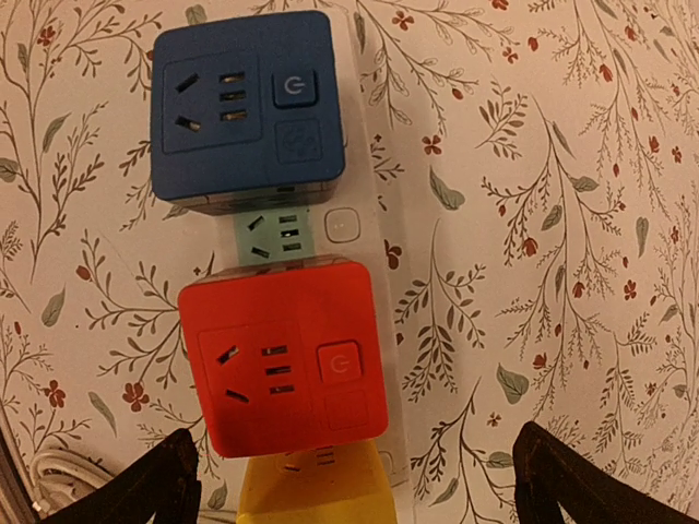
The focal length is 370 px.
- the blue cube at column 246, row 104 depth (millimeters): 100
- measured distance the spot at column 309, row 496 to the blue cube at column 246, row 104 (millimeters): 135
- estimated depth of the spot at column 583, row 251 (millimeters): 222
- sensor-to-spot at column 167, row 253 distance (millimeters): 184
